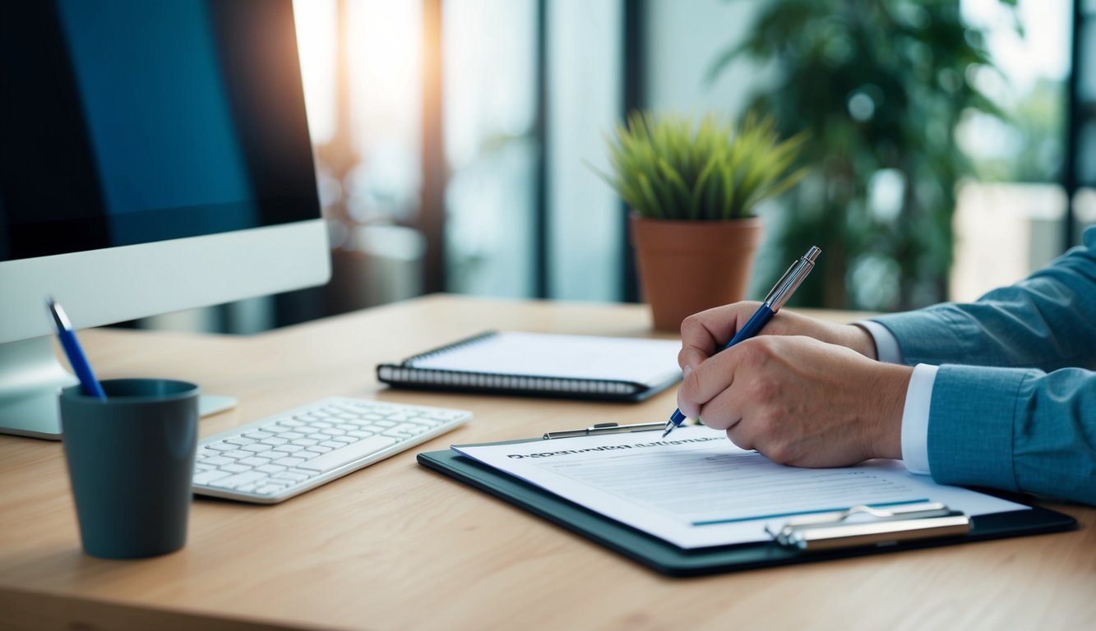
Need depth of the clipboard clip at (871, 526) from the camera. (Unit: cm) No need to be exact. 70 centimeters
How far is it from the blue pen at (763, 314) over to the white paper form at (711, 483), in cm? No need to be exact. 14 centimeters
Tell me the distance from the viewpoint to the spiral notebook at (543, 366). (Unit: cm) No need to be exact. 103 centimeters
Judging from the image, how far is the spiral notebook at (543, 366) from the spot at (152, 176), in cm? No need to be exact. 27 centimeters
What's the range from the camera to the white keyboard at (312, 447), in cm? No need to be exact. 83 centimeters
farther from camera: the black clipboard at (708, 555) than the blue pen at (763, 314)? No
